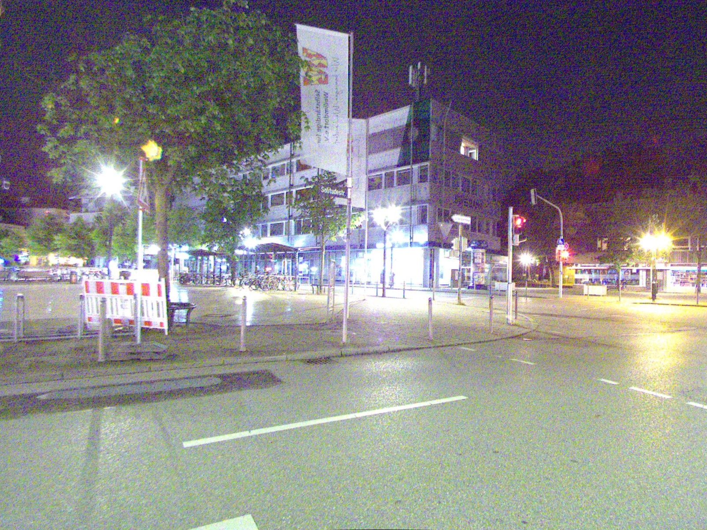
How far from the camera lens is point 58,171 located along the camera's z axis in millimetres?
8837

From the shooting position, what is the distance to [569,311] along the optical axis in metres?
16.4

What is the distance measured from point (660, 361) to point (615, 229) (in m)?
40.8

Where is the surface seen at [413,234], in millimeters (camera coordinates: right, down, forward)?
(5401, -2586, 38568)

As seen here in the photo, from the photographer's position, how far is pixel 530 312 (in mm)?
15551

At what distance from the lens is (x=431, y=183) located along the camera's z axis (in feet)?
126

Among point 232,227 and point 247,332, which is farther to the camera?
point 232,227

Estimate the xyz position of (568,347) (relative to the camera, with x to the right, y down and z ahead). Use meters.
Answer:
(4.28, 1.57, 8.36)

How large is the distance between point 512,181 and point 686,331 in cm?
6399

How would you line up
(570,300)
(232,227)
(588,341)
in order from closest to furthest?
1. (588,341)
2. (570,300)
3. (232,227)

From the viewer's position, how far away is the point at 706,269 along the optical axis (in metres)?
43.4

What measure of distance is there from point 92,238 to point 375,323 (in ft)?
221

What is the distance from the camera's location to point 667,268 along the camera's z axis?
151ft

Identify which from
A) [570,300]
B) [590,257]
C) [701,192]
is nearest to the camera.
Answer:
[570,300]

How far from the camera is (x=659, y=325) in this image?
1213 centimetres

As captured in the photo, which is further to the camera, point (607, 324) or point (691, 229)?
point (691, 229)

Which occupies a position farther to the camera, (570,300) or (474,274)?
(474,274)

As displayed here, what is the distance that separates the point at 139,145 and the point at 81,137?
5.85 feet

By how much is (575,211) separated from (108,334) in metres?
52.3

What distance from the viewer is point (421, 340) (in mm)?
8940

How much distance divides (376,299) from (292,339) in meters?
10.2

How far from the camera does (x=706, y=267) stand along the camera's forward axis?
142ft

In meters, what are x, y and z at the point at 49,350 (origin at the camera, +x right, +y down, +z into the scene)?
(-4.75, 1.29, 7.19)
